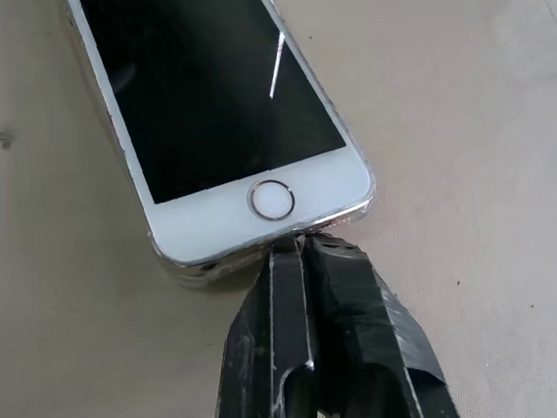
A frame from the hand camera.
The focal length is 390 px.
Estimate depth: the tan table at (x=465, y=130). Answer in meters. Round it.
Somewhere near 0.14 meters.

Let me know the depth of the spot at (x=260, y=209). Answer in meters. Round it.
The camera is 0.09 meters from the spot at (x=260, y=209).

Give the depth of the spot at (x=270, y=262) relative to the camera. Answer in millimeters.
Close to 75 millimeters.

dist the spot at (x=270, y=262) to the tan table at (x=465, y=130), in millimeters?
About 100 millimeters, straight-line.

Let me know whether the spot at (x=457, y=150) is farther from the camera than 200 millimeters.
No.

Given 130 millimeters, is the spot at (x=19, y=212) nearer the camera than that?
Yes.

